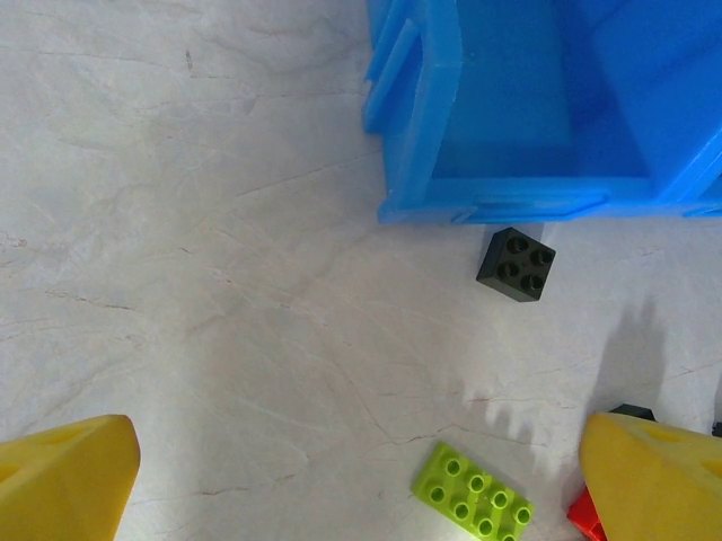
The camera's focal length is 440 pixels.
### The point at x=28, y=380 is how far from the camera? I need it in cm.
roughly 21.0 centimetres

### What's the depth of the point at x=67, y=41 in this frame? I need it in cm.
roughly 23.3 centimetres

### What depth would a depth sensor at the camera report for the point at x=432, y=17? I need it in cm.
roughly 15.1 centimetres

